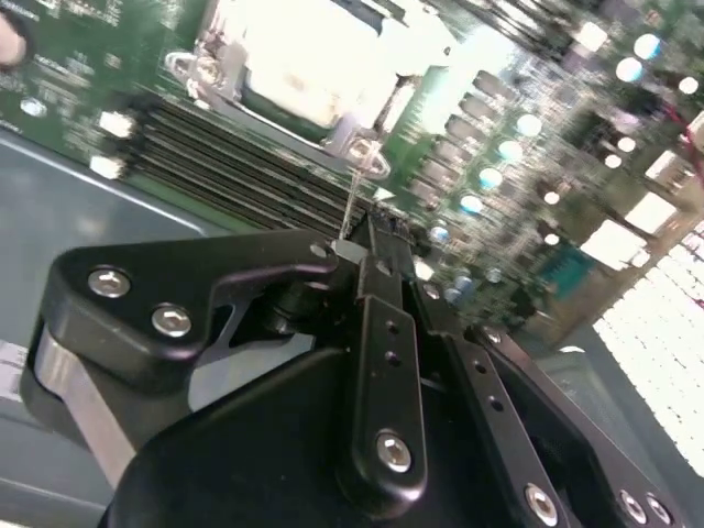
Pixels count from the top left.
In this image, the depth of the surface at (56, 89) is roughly 7 in.
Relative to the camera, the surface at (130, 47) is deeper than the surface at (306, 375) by 4 in.
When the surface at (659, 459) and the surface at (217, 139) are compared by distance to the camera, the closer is the surface at (659, 459).
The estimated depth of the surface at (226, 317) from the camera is 4 in.
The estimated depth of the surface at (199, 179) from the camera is 8 in.
